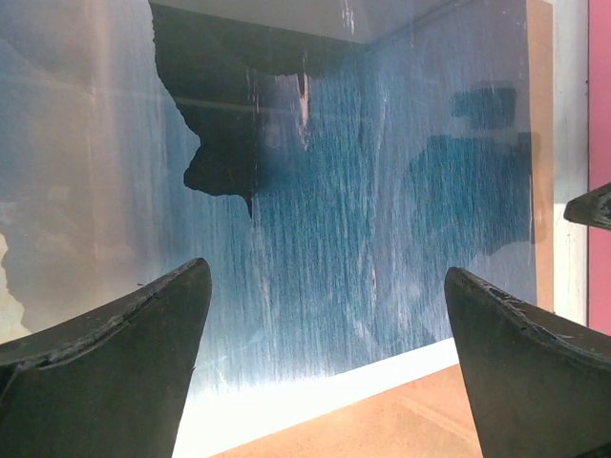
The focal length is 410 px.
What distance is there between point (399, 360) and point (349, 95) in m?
0.138

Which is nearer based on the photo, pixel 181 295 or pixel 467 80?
pixel 181 295

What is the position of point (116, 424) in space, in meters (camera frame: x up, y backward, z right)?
(-0.042, -0.090, -0.040)

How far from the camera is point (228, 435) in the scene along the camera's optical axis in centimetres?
17.2

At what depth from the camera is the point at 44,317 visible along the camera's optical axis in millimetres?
142

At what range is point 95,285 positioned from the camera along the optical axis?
14.9 cm

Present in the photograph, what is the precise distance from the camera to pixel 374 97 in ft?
0.666

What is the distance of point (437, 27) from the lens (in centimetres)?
22.2

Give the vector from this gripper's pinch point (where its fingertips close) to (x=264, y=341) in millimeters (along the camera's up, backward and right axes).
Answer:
(-30, -30, -25)

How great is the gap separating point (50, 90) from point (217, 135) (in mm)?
57

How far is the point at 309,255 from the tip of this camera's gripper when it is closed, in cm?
4.0

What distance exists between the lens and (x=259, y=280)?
177 mm

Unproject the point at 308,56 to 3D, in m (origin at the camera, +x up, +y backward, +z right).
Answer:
(0.078, -0.186, 0.002)

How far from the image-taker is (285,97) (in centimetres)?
18.1

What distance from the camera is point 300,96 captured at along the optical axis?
18.4 cm

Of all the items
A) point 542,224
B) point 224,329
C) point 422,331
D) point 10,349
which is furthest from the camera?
point 542,224

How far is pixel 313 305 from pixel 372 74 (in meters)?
0.117

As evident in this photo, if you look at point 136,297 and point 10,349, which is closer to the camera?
point 10,349

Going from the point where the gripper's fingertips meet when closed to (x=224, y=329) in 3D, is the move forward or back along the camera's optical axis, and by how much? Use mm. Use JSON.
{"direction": "forward", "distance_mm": 22}

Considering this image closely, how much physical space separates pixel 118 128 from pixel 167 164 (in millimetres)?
20

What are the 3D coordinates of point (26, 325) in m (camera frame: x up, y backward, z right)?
(-0.032, -0.140, -0.092)

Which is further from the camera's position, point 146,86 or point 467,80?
point 467,80

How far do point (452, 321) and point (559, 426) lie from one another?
0.065 m

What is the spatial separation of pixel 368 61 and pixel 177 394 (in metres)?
0.168

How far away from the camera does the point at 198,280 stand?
0.142 metres

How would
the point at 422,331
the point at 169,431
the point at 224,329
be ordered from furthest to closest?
1. the point at 422,331
2. the point at 224,329
3. the point at 169,431

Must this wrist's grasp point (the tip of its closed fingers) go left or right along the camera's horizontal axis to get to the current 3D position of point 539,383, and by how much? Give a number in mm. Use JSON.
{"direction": "right", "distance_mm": 41}
